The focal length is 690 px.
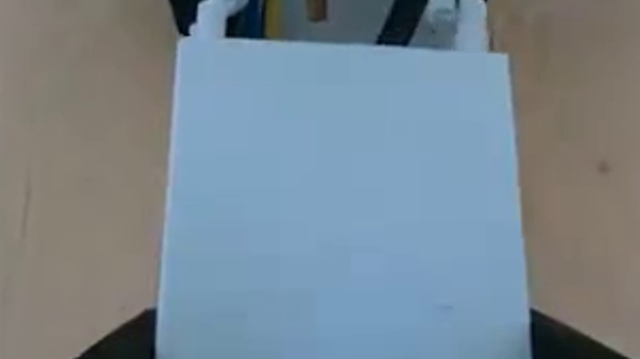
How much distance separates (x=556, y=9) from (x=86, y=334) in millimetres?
132

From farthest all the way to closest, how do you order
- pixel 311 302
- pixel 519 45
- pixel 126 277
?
pixel 519 45 → pixel 126 277 → pixel 311 302

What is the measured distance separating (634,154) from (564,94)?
0.067 feet

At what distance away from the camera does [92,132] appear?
15.2cm

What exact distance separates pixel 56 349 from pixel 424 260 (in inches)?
3.20

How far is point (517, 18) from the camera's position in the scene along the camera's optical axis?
0.172m

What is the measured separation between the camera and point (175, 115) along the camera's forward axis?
3.83 inches

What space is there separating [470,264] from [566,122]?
0.080 meters

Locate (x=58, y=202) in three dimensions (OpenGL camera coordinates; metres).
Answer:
(-0.056, -0.005, -0.145)

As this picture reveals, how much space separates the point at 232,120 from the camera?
98 millimetres

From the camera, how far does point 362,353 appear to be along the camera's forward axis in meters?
0.087

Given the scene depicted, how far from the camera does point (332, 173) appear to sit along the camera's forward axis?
0.096 meters

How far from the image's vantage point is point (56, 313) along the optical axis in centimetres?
13.6

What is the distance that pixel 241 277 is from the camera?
89mm

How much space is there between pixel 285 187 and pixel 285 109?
0.47 inches

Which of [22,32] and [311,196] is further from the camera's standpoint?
[22,32]

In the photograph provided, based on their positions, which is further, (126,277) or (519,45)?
(519,45)

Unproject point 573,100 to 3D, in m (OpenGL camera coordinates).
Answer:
(0.058, 0.018, -0.164)

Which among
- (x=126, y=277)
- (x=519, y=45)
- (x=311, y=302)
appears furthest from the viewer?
(x=519, y=45)

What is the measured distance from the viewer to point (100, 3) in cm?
16.5

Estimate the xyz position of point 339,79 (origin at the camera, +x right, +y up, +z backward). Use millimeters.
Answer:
(3, 14, -102)

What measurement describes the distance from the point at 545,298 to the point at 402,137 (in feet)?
0.213
